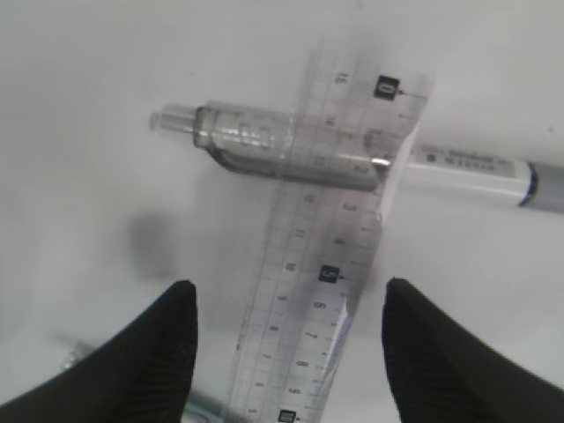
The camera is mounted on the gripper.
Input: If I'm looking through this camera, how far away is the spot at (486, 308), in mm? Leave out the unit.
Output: 129
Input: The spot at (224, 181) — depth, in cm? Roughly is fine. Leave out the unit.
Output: 12
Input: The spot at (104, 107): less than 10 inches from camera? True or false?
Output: true
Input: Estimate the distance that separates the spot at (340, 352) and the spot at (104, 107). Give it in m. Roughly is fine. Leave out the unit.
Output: 0.10
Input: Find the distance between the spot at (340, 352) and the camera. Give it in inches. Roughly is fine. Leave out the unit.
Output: 5
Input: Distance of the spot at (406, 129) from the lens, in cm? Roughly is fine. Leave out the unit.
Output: 11
